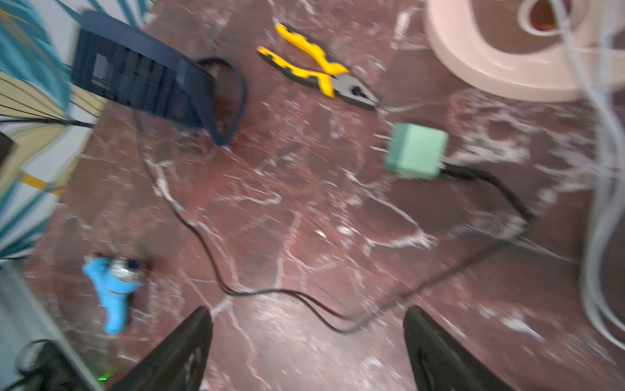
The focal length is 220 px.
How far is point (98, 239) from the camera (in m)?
0.347
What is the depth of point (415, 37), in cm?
24.9
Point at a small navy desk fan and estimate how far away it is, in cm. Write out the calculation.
Pixel: (129, 68)
Opposite edges: (143, 110), (170, 47)
Size in the image = sqrt((170 - 143)^2 + (110 - 47)^2) = 69 px
True size: about 6.3 cm
Distance = focal length * true size / size in the image = 220 * 6.3 / 69 = 20.1 cm
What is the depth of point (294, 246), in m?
0.248
